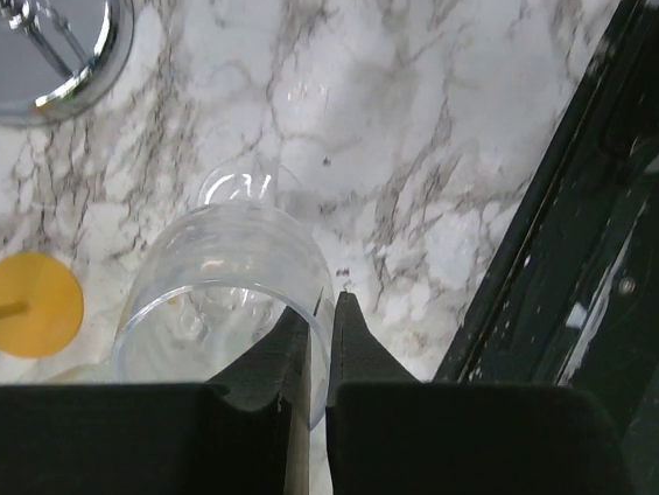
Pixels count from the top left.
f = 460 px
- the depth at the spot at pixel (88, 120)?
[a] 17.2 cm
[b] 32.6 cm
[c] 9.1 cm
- [b]
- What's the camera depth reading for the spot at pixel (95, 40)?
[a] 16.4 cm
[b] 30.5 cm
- [b]
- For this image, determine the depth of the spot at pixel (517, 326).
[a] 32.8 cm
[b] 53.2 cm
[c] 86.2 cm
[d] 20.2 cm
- [a]
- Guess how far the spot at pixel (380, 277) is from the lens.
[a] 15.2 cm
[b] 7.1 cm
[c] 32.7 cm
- [c]
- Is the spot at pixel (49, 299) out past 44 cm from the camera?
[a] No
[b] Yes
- [a]
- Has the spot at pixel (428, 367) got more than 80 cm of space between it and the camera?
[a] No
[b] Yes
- [a]
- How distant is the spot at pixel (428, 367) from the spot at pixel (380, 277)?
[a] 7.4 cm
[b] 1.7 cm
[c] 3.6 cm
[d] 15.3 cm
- [a]
